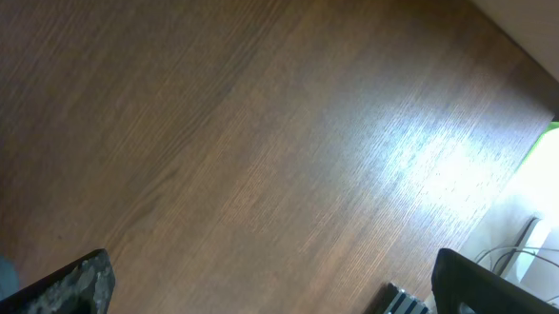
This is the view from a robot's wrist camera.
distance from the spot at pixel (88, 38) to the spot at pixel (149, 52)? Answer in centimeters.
6.5 centimeters
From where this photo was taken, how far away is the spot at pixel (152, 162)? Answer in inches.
14.0 inches
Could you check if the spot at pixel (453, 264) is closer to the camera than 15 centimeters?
yes
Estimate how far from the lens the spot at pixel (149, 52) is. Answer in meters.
0.341 meters
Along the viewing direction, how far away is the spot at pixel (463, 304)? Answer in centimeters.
7.4 centimeters
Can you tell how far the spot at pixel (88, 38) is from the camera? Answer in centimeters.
32.9 centimeters
